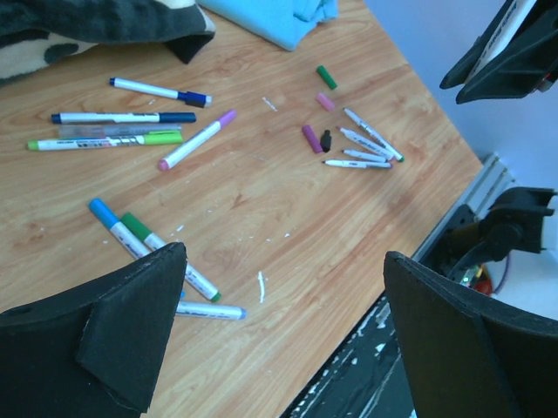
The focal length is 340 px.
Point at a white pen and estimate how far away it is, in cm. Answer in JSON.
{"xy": [370, 131], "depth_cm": 54.0}
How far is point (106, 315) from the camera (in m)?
0.085
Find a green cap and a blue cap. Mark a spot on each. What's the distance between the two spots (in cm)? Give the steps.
Green cap: pixel (128, 219), depth ≈ 32.6 cm
Blue cap: pixel (101, 211), depth ≈ 31.4 cm
Difference across the image ≈ 2.2 cm
Depth difference = 32.6 - 31.4 = 1.2 cm
Distance = sqrt(difference across the image^2 + depth difference^2) = sqrt(2.2^2 + 1.2^2) = 2.5 cm
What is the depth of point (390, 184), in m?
0.530
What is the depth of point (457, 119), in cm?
72.7
